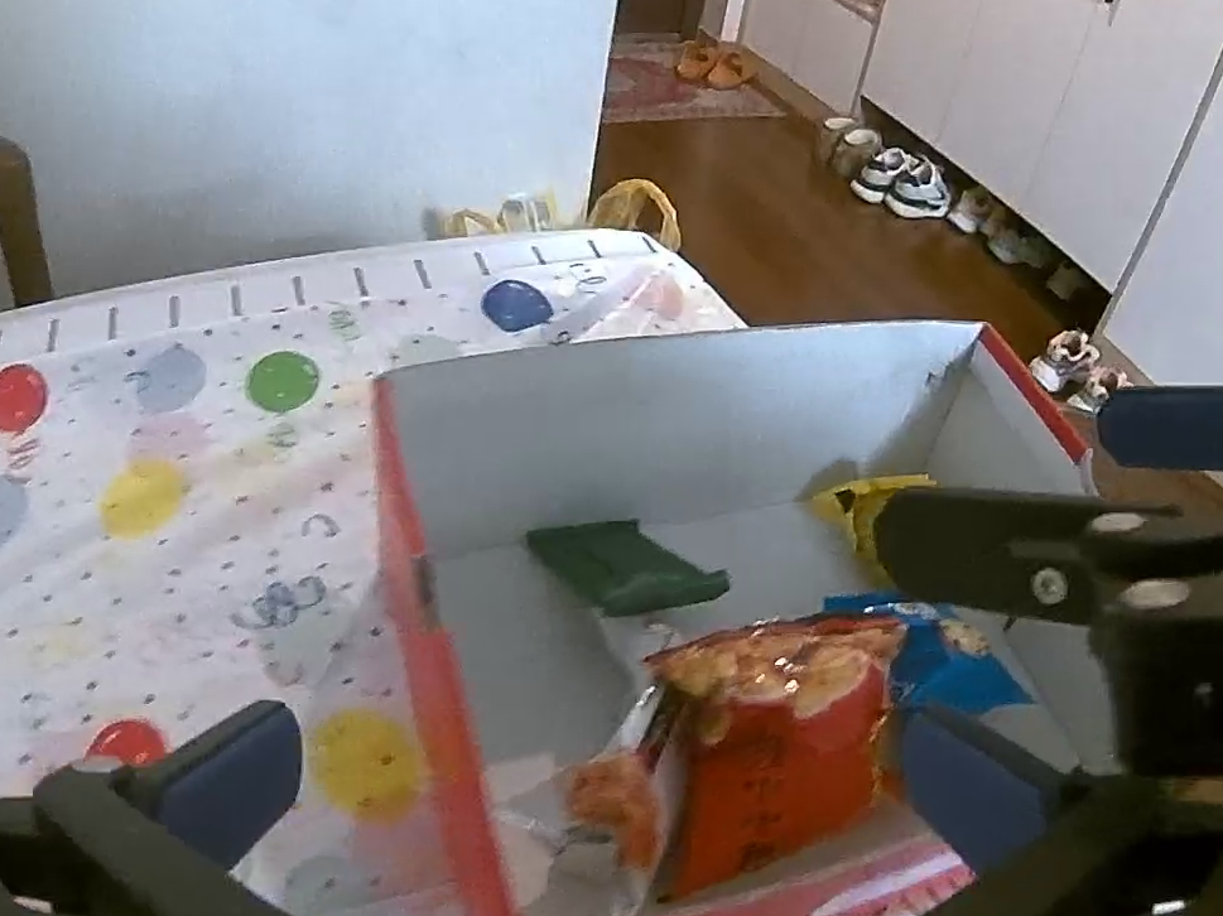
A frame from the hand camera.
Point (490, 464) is 5.2 cm above the table.
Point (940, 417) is 4.9 cm above the table.
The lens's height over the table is 32.7 cm.
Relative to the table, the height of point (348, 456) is 0.0 cm.
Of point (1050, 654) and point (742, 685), point (1050, 654) is lower.
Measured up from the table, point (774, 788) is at 5.7 cm.
